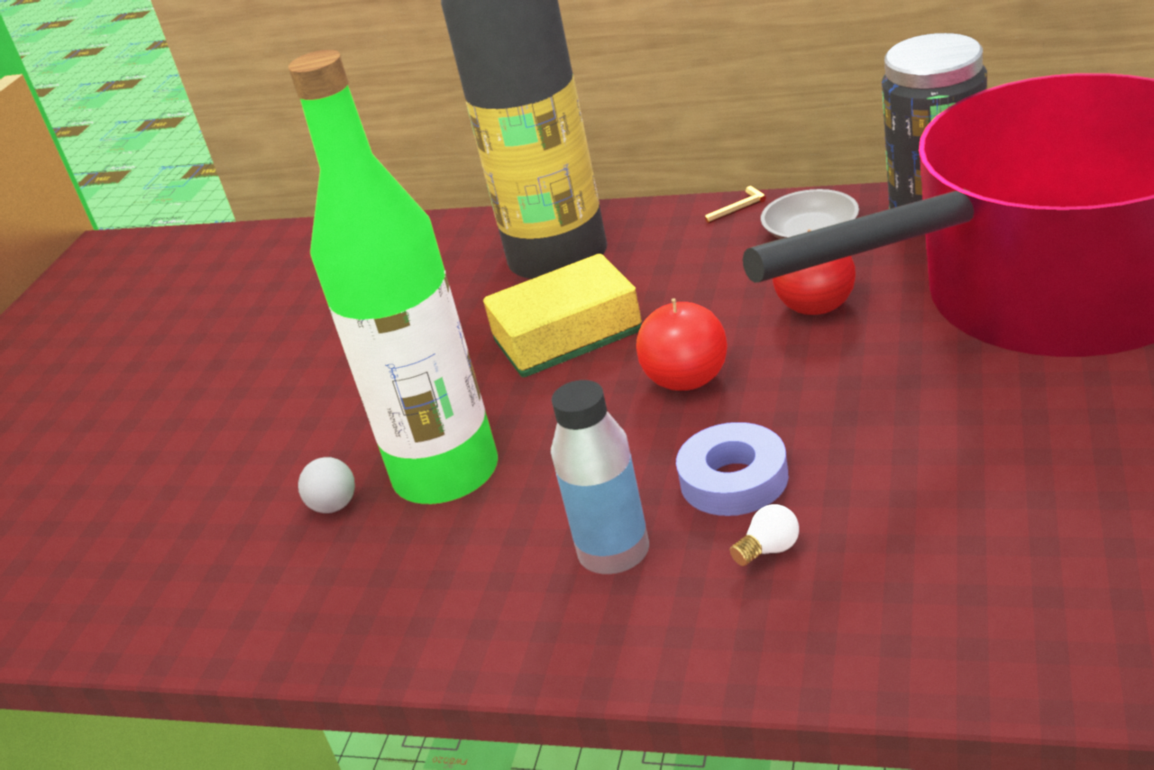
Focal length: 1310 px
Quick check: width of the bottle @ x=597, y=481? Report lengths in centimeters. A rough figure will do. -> 4 cm.
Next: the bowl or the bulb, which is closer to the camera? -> The bulb.
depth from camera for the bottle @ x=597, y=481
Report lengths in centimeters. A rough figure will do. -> 75 cm.
